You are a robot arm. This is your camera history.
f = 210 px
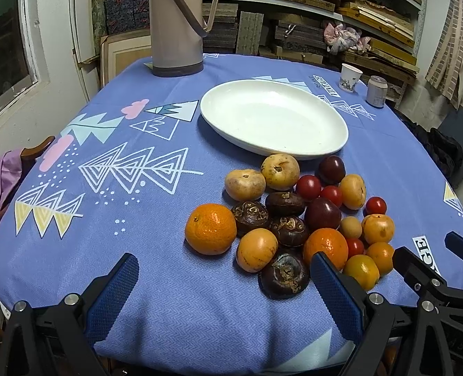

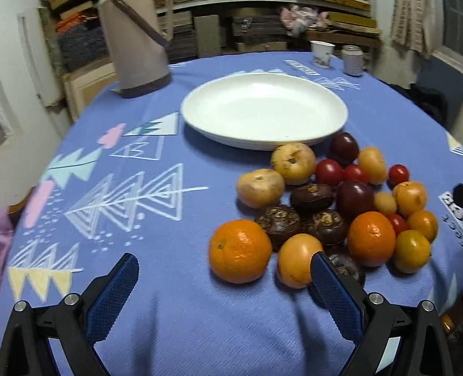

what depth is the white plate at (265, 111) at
Depth: 33.2 cm.

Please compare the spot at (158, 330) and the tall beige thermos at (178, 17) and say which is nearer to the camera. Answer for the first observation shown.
The spot at (158, 330) is nearer the lens.

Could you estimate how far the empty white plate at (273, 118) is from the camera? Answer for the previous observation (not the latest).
Close to 36.9 cm.

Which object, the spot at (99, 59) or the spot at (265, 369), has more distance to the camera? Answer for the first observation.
It's the spot at (99, 59).

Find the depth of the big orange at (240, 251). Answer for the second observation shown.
It's roughly 13.5 cm from the lens.

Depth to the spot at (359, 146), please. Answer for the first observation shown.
Looks like 34.9 cm.

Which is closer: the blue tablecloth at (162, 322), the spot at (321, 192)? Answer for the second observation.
Going with the blue tablecloth at (162, 322).

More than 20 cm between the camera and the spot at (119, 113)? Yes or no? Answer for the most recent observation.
yes

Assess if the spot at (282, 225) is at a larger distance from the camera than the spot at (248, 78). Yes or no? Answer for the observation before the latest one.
no

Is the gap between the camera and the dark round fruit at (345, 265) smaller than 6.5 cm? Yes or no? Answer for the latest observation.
no

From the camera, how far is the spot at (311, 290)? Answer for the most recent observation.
Maybe 13.9 cm.

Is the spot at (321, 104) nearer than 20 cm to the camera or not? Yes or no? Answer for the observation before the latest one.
no

